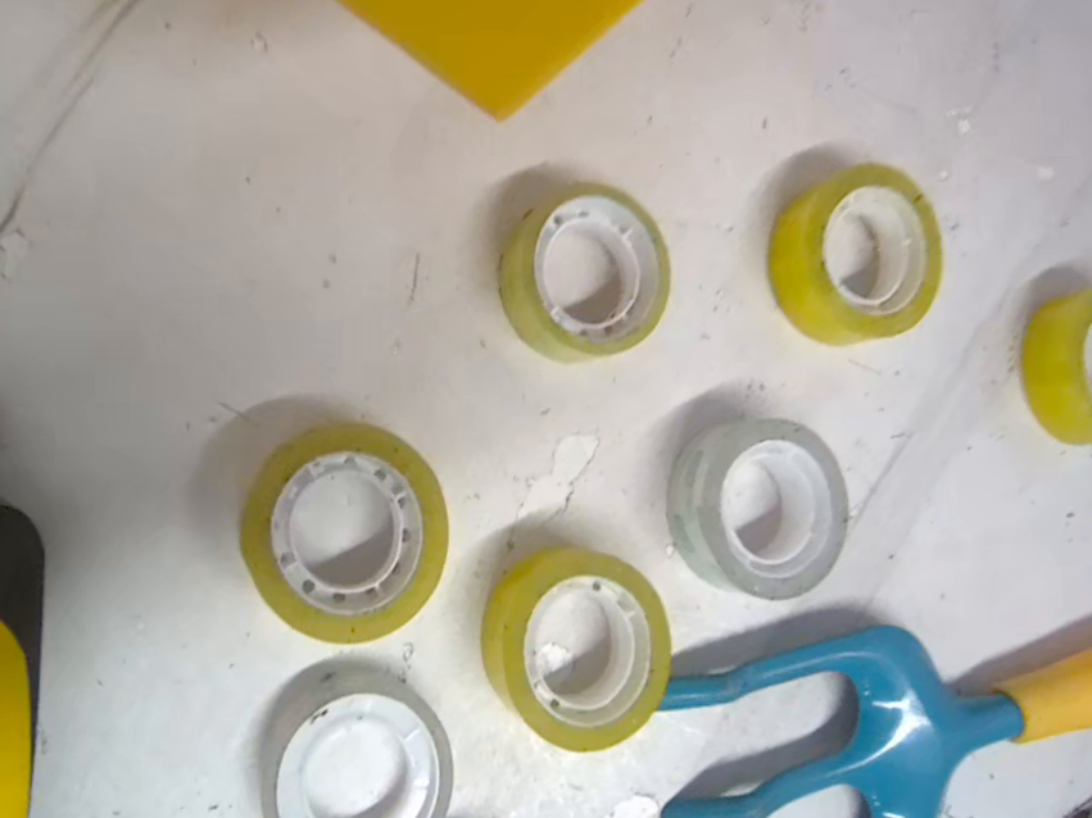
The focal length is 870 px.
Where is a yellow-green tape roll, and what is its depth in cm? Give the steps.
Position in the image: (578, 622)
Opposite edges: (513, 567), (646, 720)
Apparent size = √((646 - 513)² + (720 - 567)²) = 203 px
Actual size ≈ 5.0 cm
Depth = focal length × actual size / apparent size = 870 × 5.0 / 203 = 21.4 cm
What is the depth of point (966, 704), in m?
0.259
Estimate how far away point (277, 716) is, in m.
0.213
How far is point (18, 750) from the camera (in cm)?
18.1
